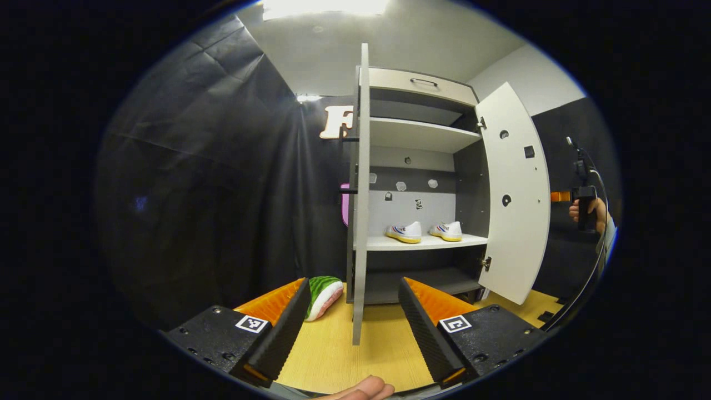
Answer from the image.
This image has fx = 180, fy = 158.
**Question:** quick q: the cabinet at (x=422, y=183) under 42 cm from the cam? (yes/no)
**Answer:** no

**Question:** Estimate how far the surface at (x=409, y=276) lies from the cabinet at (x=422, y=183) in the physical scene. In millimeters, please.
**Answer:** ~456 mm

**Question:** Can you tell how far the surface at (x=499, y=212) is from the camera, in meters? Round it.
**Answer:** ~0.42 m

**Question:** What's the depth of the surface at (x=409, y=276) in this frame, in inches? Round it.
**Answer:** ~24 in

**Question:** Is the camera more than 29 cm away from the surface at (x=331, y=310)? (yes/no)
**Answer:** yes

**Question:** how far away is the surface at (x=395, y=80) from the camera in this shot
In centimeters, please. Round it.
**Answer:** ~50 cm

